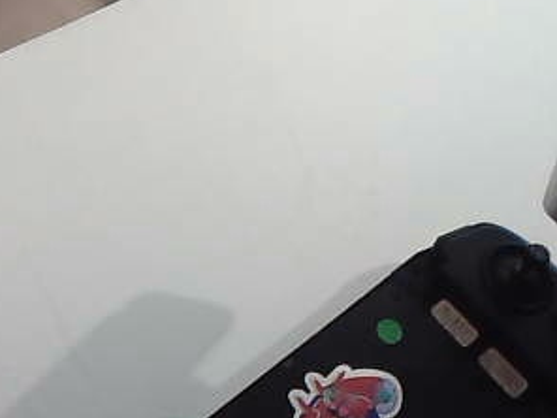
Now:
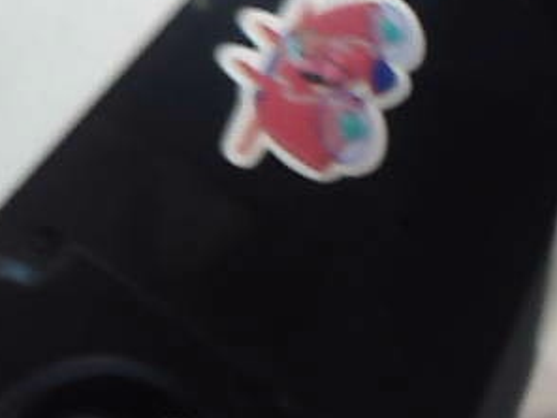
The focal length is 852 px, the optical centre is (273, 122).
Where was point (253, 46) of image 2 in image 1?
[307, 390]
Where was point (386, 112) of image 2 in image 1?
out of view
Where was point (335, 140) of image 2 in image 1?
out of view
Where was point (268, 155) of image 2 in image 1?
out of view
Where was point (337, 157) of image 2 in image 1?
out of view
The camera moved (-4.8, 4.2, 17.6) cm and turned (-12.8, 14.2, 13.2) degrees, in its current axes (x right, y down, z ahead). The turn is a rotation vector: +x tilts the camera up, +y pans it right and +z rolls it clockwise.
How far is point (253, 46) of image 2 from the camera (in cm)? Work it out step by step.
Same point in image 1: (307, 390)
Lens distortion: small
Without the rotation = (307, 390) rotated by (12.8, -14.2, -13.2) degrees = (135, 204)
Disparity in y = 204 - 46 = 158 px
Pixels from centre = 204 - 122 = 82 px
Depth = (focal length * move down - pixels from centre * move ahead) / disparity = (852 * 4.2 - 82 * 17.6) / 158 = (3578.4 - 1443.2) / 158 = 2135.2 / 158 = 13.5 cm
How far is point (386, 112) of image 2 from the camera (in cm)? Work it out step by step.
Same point in image 1: out of view, so can't triangulate
Depth ~ 14.7 cm
